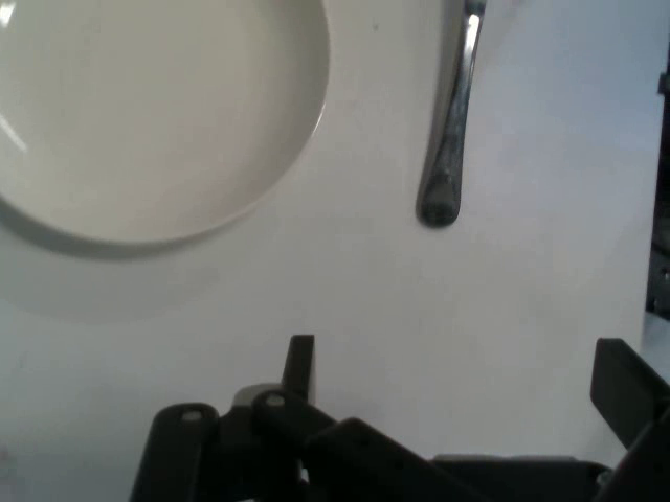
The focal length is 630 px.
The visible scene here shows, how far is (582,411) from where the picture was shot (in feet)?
1.129

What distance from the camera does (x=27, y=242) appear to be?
11.99 inches

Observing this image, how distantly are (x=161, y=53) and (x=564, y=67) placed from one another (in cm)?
22.1

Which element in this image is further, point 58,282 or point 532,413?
point 532,413

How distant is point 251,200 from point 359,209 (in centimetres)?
6.4

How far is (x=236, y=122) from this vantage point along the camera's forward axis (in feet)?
1.065

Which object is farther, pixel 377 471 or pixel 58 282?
pixel 58 282

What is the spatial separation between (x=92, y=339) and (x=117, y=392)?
28 mm

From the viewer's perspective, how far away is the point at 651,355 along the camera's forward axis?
355 millimetres

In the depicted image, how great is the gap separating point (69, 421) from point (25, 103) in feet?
0.498

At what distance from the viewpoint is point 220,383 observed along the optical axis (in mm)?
315

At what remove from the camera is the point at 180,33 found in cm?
32.5

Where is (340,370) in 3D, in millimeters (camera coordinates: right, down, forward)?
(3, 62, 326)

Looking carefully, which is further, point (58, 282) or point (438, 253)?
point (438, 253)

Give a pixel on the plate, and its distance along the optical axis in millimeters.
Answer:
(148, 115), 318 millimeters

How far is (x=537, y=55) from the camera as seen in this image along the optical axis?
360 mm

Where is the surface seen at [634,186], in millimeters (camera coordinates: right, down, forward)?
(169, -36, 361)

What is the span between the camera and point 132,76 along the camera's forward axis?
31.8 cm
